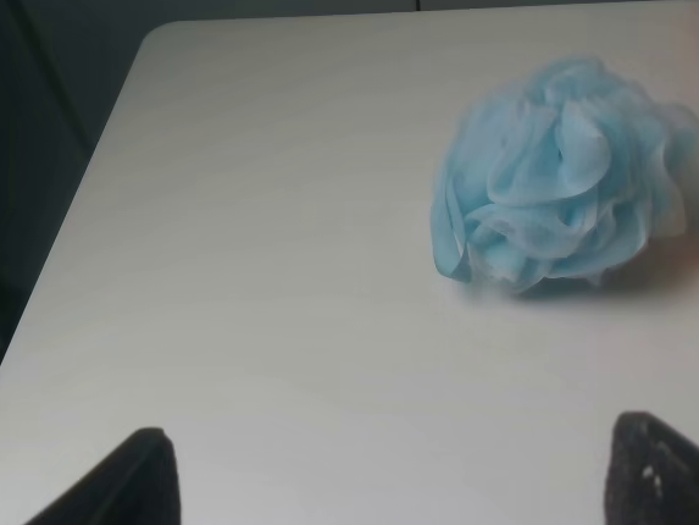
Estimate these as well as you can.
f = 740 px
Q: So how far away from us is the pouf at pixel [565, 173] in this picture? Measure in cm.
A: 38.8
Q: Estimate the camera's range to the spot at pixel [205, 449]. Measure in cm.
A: 40.7
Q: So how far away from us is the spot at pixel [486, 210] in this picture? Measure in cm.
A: 40.9
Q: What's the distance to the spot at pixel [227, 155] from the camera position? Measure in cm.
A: 55.9
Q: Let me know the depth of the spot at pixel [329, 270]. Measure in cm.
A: 48.4
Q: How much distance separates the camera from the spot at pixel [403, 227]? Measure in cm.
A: 50.3
